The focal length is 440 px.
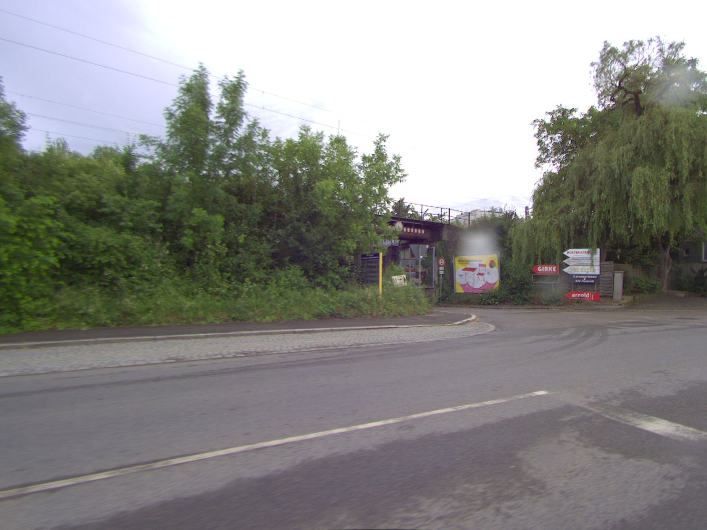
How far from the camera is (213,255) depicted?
13.9 metres

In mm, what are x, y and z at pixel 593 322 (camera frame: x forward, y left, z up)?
(11672, -6689, -1550)

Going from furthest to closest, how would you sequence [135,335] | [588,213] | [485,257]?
[485,257]
[588,213]
[135,335]

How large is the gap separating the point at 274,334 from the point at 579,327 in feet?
24.6

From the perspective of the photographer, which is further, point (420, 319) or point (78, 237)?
point (420, 319)

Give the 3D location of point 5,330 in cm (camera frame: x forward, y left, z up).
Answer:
(940, 707, -128)

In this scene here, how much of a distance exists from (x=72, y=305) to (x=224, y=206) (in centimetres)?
559

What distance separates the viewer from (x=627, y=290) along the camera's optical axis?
2659cm

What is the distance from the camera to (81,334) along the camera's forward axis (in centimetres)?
907

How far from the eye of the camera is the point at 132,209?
494 inches

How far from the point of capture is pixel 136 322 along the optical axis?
1102 centimetres

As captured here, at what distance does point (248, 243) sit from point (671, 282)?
39.1 metres

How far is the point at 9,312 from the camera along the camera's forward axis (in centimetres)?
986

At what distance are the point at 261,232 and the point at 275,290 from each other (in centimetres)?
340

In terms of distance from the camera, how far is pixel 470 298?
28581 mm

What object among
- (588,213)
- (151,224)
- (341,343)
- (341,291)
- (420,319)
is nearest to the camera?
(341,343)

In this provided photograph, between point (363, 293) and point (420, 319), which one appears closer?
point (420, 319)

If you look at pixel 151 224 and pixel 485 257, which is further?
pixel 485 257

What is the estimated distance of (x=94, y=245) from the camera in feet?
36.0

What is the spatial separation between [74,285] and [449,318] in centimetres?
1043

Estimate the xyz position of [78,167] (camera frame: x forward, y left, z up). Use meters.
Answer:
(14.54, 8.72, 2.98)

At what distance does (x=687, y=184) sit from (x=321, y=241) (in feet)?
67.4

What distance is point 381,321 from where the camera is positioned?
12430mm
